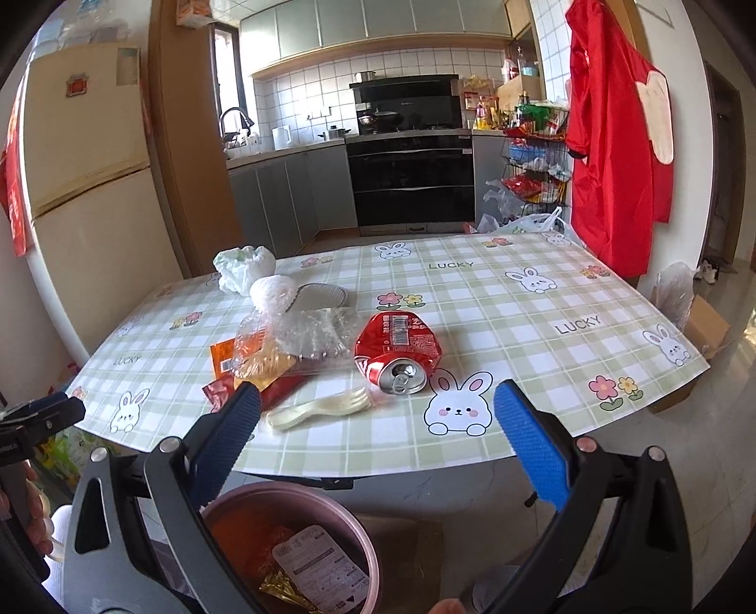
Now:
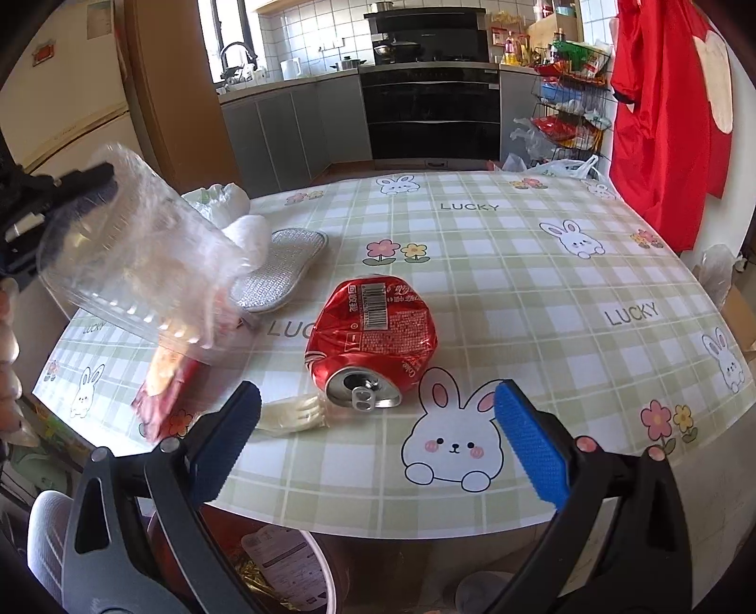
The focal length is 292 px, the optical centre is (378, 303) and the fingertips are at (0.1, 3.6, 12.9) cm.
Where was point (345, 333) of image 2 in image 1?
[381, 346]
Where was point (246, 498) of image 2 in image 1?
[316, 463]
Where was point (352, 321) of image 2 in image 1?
[385, 339]
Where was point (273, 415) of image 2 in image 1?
[332, 404]
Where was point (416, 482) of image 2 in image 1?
[437, 434]
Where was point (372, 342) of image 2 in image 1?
[402, 350]
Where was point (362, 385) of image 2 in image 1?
[403, 373]
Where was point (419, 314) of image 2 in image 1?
[428, 336]
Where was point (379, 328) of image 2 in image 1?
[403, 343]
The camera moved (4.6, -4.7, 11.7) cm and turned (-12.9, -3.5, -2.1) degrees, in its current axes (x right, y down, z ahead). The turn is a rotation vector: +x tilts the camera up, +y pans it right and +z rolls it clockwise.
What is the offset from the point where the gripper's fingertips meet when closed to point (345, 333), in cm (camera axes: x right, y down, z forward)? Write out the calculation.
In image 1: (381, 346)
Lens distortion: small
Without the rotation = (381, 346) rotated by (12.9, 3.5, 2.1) degrees = (398, 280)
Parallax in x = 398 - 345 = 53 px
Pixels from centre = 398 - 378 = 20 px
Depth = (focal length * move right - pixels from centre * move ahead) / parallax = (292 * 4.6 - 20 * 11.7) / 53 = (1343.2 - 234) / 53 = 1109.2 / 53 = 20.9 cm
Right of the camera = (x - centre x) * depth / focal length = (345 - 378) * 20.9 / 292 = -2.4 cm
Down from the camera = (y - centre y) * depth / focal length = (333 - 303) * 20.9 / 292 = 2.1 cm
Offset = (right, down, depth) - fingertips = (-2.4, 2.1, 20.9) - (0.1, 3.6, 12.9) = (-2.5, -1.5, 8.0) cm
Is that point where the fingertips would close? no
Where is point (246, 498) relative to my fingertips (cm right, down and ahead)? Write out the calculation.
In image 1: (316, 463)
Lens distortion: too large to triangulate
Depth ~ 15.9 cm
Right of the camera ~ -9.5 cm
Down from the camera ~ 14.1 cm
Offset = (right, down, depth) - fingertips = (-9.5, 14.1, 15.9) - (0.1, 3.6, 12.9) = (-9.6, 10.5, 3.0) cm
Is that point where the fingertips would close? no
